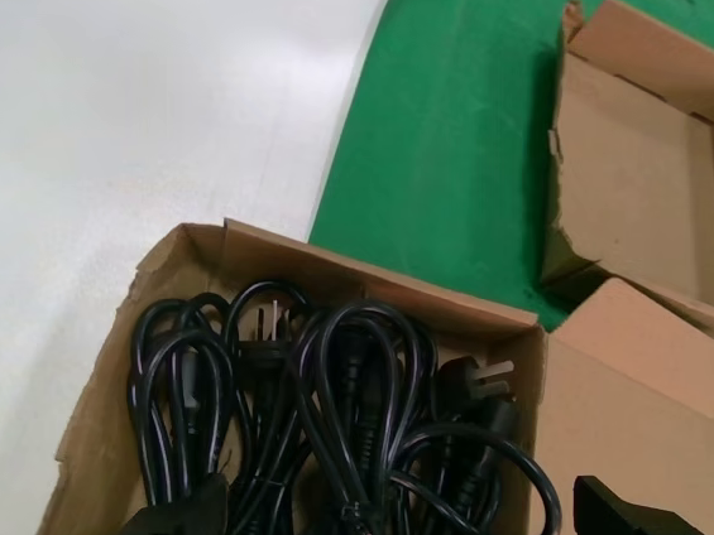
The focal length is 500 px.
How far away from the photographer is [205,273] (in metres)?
0.282

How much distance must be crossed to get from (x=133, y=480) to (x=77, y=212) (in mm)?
149

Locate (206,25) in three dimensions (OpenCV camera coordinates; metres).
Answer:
(-0.105, -0.169, 0.349)

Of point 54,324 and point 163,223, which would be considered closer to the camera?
point 54,324

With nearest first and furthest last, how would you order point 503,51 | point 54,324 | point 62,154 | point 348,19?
point 54,324, point 62,154, point 348,19, point 503,51

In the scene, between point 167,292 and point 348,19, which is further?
point 348,19

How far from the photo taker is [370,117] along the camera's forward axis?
35.8 cm

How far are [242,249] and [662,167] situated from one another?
1.258 feet

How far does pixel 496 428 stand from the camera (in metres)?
0.245

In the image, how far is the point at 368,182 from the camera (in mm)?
339

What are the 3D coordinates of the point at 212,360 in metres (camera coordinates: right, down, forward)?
(-0.070, 0.045, 0.240)

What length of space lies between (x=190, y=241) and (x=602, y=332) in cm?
23.9

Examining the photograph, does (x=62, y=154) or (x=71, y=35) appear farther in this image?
(x=71, y=35)

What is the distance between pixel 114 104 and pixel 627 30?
407 millimetres

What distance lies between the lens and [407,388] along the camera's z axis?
249 mm

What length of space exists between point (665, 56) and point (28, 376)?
530 millimetres

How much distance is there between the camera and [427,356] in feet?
0.945

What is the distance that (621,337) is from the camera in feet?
0.964

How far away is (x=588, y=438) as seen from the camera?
0.272m

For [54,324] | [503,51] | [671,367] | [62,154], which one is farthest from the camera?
[503,51]

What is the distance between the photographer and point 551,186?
355 millimetres

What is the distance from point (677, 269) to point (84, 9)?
18.74 inches

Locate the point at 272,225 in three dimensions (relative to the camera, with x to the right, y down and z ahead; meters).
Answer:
(-0.053, -0.026, 0.310)
